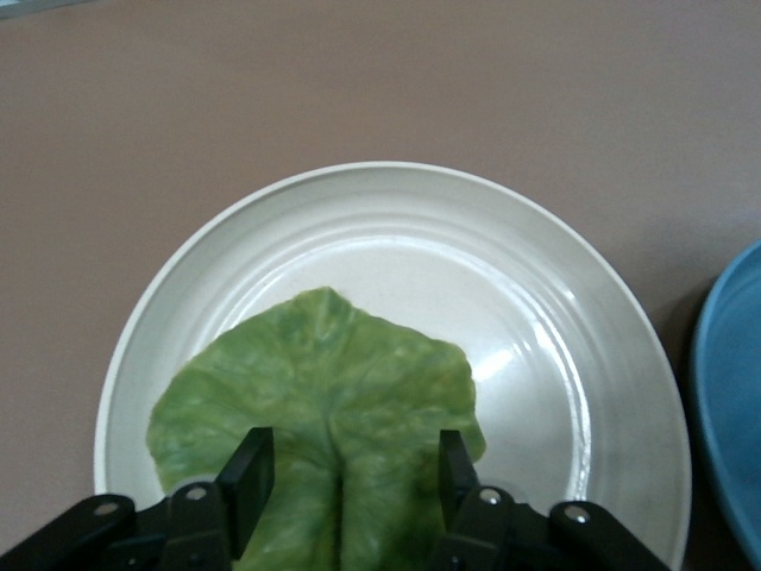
Please state the horizontal and vertical adjustment that aligns the gripper's axis with the blue plate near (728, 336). I need it in cm. right: 15.8, up: 4.0
Is the blue plate still farther away than 2 cm along the line the tool tip is pointing? (Y/N) Y
To have my jaws aim straight at the lettuce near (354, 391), which way in my camera view: up or down? up
